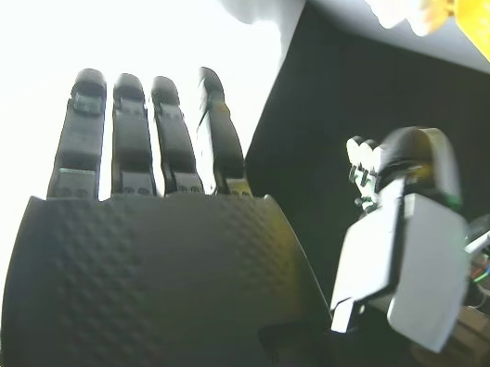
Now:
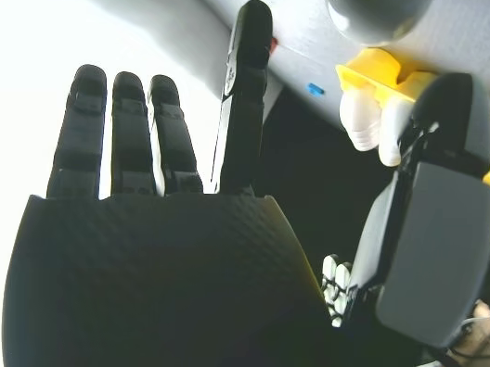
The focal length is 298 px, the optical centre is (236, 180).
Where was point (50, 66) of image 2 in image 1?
[33, 6]
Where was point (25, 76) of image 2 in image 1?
[12, 20]
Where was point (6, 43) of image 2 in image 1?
out of view
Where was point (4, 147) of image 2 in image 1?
[10, 95]
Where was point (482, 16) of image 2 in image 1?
out of view
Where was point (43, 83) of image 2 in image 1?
[31, 25]
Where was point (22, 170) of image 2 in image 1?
[33, 116]
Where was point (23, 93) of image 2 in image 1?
[15, 37]
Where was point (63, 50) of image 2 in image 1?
out of view
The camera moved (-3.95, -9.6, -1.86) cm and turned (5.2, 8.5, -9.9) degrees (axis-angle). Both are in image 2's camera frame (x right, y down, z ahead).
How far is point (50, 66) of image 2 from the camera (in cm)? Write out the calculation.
In image 1: (33, 6)
Lens distortion: too large to triangulate
Depth by eye ≈ 36.9 cm
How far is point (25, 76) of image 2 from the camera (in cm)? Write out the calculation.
In image 1: (12, 20)
Lens distortion: too large to triangulate
Depth by eye ≈ 35.5 cm
